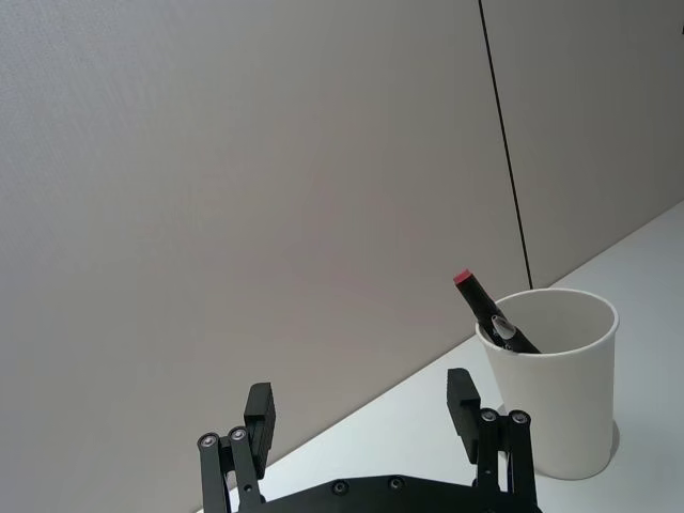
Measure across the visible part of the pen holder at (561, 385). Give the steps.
Real size: about 13.1 cm
Edges: (539, 471), (549, 288)
Size in the image = sqrt((549 - 539)^2 + (471 - 288)^2) = 183 px
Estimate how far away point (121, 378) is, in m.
0.318
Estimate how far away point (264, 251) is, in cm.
36.1
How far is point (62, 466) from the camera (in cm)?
30.4
